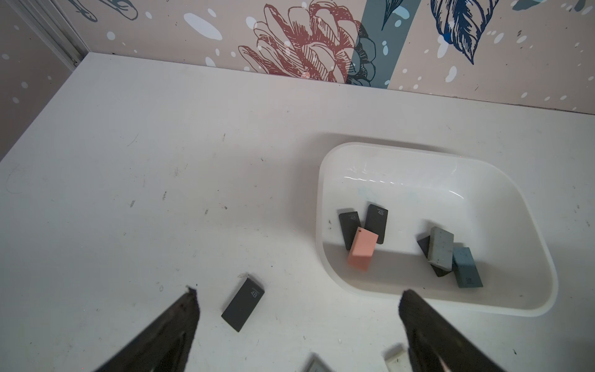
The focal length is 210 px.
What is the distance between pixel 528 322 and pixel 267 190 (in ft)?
1.158

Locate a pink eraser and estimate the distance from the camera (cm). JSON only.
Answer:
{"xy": [363, 251], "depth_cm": 25.1}

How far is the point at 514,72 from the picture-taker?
0.401m

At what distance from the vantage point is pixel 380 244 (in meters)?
0.274

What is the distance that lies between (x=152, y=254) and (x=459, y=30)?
570mm

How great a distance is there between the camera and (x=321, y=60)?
0.411m

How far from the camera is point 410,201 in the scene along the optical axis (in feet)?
0.991

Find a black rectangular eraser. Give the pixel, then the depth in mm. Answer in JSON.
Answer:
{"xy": [243, 304], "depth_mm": 229}

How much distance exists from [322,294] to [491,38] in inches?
19.18

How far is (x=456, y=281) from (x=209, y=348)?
297 millimetres

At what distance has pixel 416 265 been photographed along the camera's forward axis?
0.870ft

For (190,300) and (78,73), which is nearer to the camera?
(190,300)

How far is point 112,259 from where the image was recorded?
0.249 metres

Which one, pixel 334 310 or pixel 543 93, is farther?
pixel 543 93

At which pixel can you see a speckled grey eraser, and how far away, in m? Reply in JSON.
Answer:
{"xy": [440, 246], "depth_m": 0.258}

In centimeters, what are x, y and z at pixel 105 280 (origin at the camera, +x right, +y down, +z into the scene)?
(-21.9, 10.6, 23.9)

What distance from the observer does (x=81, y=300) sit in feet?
0.753

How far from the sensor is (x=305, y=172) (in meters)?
0.316

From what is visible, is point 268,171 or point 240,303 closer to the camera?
point 240,303

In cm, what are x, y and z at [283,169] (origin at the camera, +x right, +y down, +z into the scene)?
(-1.9, -1.8, 31.6)
